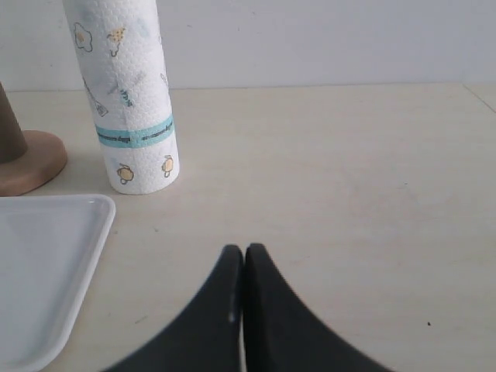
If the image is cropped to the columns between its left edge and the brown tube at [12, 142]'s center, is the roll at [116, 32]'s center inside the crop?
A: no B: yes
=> A
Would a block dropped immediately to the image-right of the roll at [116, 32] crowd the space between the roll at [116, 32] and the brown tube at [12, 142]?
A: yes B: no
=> B
